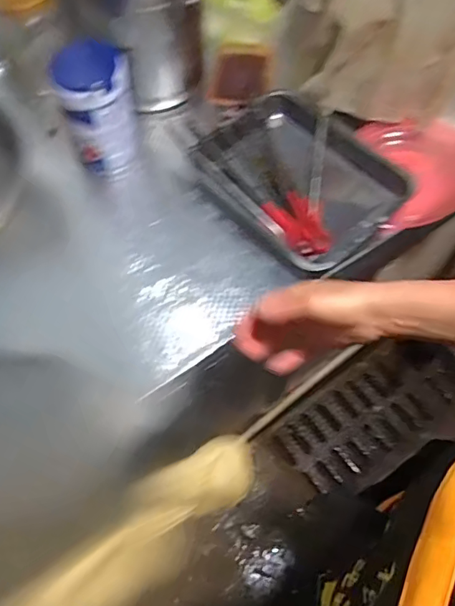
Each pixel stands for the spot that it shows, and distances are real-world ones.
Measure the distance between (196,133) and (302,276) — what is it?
1.105ft

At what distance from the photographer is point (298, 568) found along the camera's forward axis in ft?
4.068

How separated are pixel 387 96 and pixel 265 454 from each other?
36.00 inches

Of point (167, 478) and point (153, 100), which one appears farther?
point (153, 100)

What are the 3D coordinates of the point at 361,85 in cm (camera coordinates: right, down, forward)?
(22.1, -36.3, 90.3)

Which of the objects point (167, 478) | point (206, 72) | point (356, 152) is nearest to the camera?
point (167, 478)

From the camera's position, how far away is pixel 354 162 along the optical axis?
920mm

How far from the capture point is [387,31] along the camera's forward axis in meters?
0.800

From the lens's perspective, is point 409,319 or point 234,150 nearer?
point 409,319

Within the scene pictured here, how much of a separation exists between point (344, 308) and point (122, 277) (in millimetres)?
486

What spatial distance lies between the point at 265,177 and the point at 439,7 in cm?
33.3

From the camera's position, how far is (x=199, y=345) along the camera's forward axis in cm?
78.9

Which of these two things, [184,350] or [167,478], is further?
[184,350]

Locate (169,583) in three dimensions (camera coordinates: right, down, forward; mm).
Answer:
(-145, 699, 1176)

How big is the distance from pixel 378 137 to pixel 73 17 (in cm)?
57.5

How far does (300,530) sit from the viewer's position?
1.287 metres

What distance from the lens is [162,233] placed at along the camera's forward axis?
889 millimetres

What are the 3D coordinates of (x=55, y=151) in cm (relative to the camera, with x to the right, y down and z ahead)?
(-33.3, -28.6, 95.8)

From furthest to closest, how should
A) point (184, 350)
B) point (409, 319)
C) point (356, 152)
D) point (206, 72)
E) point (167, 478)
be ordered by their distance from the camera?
point (206, 72) > point (356, 152) > point (184, 350) > point (167, 478) > point (409, 319)

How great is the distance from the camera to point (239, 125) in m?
0.942

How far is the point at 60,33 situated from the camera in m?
0.940

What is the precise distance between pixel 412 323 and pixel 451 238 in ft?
2.490

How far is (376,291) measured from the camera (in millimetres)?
466
